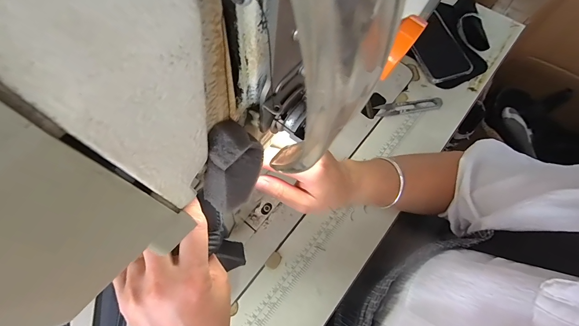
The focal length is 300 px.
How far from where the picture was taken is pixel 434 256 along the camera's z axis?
30.2cm

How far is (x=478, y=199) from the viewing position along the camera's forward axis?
0.34 meters

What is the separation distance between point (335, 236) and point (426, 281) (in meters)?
0.16

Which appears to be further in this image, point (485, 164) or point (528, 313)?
point (485, 164)

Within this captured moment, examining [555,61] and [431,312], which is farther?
[555,61]

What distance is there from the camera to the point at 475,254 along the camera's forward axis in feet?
0.94

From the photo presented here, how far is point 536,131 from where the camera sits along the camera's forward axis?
1058mm

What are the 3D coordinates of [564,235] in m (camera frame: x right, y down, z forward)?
(0.217, 0.057, 0.234)

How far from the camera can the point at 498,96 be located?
3.524ft

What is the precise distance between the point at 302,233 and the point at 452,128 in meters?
0.31

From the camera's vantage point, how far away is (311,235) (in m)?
0.43

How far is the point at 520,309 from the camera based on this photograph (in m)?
0.22

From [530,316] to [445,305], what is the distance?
2.58 inches

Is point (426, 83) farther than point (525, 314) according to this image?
Yes

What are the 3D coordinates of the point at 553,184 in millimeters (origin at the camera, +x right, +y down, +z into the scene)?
(241, 19, 270)

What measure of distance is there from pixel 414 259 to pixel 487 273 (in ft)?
0.26

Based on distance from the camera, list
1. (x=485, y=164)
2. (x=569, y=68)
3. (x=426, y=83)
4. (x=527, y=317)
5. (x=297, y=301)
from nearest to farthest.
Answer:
(x=527, y=317), (x=485, y=164), (x=297, y=301), (x=426, y=83), (x=569, y=68)

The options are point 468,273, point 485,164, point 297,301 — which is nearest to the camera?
point 468,273

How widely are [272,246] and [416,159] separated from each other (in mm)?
229

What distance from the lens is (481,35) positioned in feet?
1.82

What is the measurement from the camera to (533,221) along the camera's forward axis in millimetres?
262

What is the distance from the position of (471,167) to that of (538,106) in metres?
0.98

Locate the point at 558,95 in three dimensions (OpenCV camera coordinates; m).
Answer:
(0.980, -0.244, 1.078)
